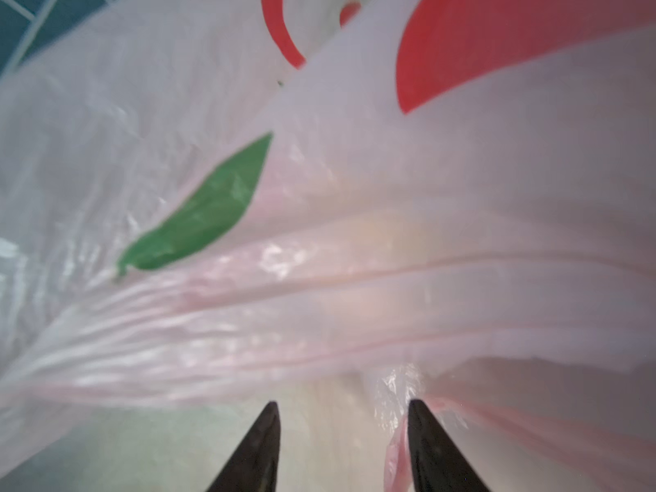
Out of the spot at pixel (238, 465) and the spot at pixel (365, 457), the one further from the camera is the spot at pixel (365, 457).
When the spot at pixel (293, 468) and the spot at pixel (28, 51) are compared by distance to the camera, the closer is the spot at pixel (293, 468).
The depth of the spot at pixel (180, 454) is 20 cm.
